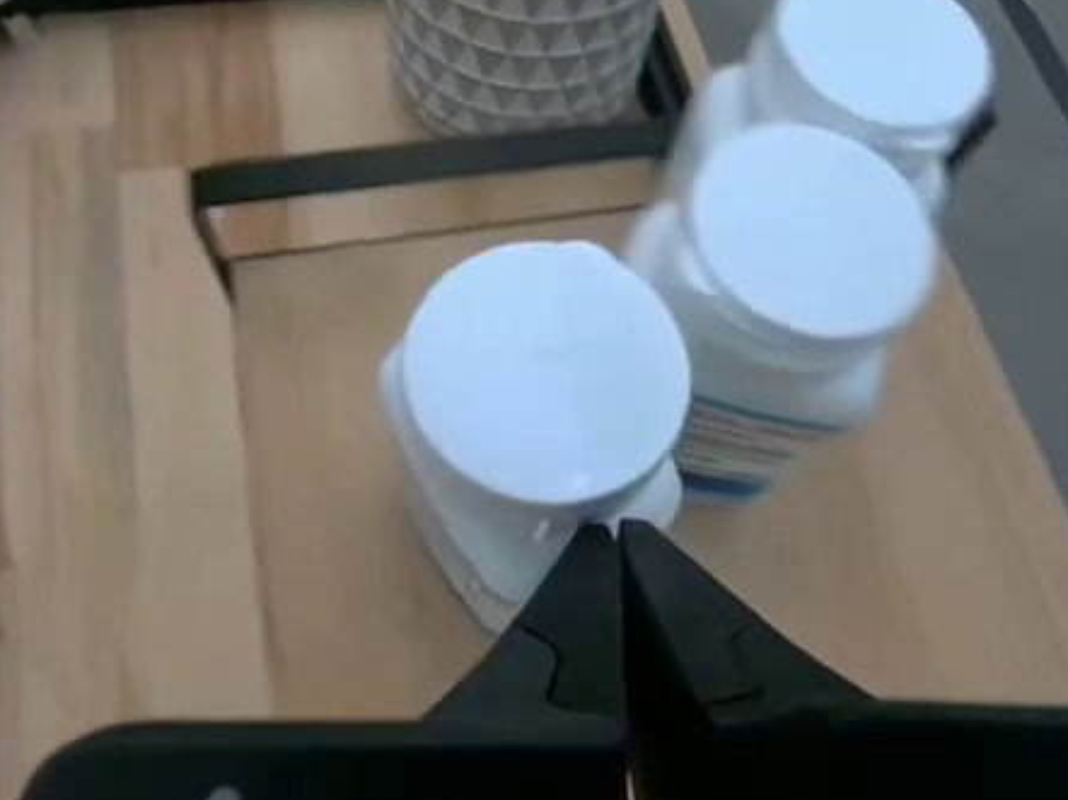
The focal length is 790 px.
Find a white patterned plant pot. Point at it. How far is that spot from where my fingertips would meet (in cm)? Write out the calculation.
Where the fingertips would meet: pixel (615, 565), depth ≈ 10.9 cm
White patterned plant pot: pixel (520, 44), depth ≈ 32.9 cm
Forward = object depth − fingertip depth = 32.9 − 10.9 = 22.0 cm
Right of the fingertips ≈ -1.9 cm
Down from the fingertips ≈ -18.1 cm
Straight-line distance = √(forward² + right² + down²) = √(22.0² + (-1.9)² + (-18.1)²) = 28.6 cm
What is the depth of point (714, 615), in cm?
7.7
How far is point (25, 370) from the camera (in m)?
0.333
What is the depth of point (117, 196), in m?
0.370
